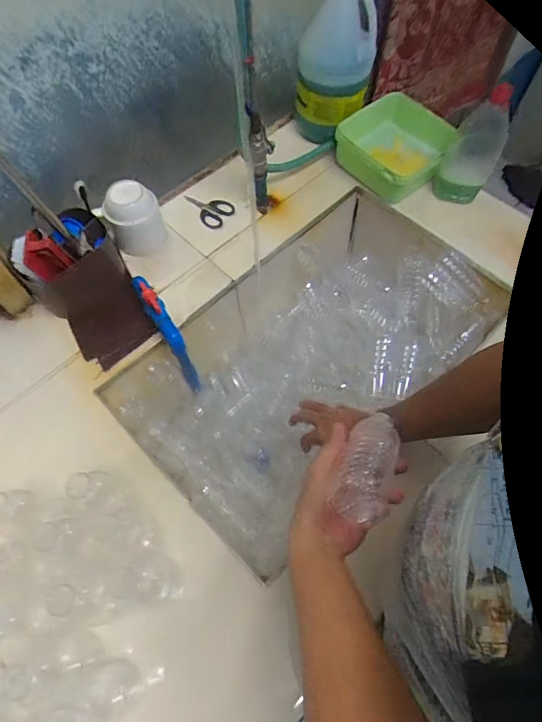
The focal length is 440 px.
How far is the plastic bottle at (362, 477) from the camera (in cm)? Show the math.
Edges: (381, 412), (354, 524)
Actual span ≈ 12.4 cm
Apparent span = √((381 - 354)² + (524 - 412)²) = 115 px
Distance = focal length × actual span / apparent span = 440 × 12.4 / 115 = 47.4 cm
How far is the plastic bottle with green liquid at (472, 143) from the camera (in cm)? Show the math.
Edges: (510, 85), (446, 201)
Actual span ≈ 25.6 cm
Apparent span = √((510 - 446)² + (201 - 85)²) = 132 px
Distance = focal length × actual span / apparent span = 440 × 25.6 / 132 = 85.3 cm
